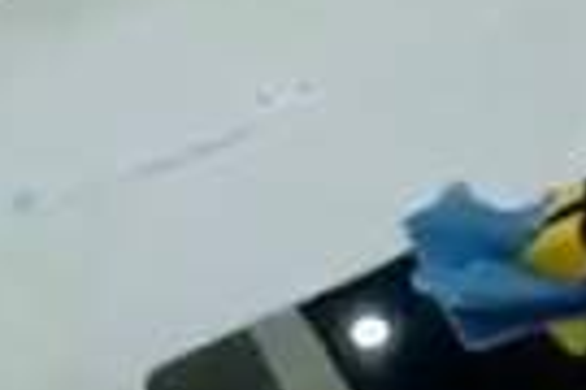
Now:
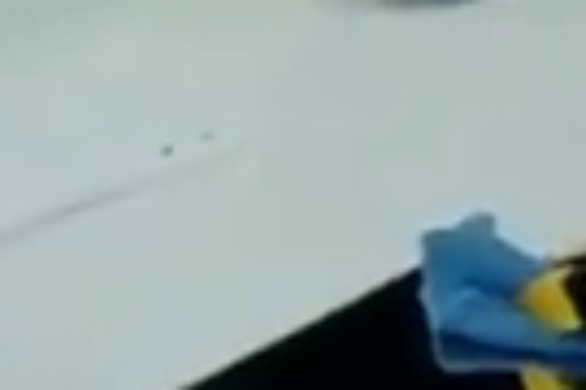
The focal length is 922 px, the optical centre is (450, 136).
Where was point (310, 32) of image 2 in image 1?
out of view
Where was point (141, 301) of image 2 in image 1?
[201, 254]
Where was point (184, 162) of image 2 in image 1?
[280, 113]
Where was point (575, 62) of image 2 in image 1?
out of view
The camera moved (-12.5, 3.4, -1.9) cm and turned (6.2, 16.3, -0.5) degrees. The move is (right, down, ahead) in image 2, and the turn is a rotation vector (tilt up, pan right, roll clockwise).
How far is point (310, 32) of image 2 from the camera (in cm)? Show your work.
In image 1: out of view, so can't triangulate
Estimated depth: about 87.8 cm
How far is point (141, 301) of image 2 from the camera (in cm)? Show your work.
In image 1: (201, 254)
Lens distortion: too large to triangulate
Estimated depth: about 48.7 cm
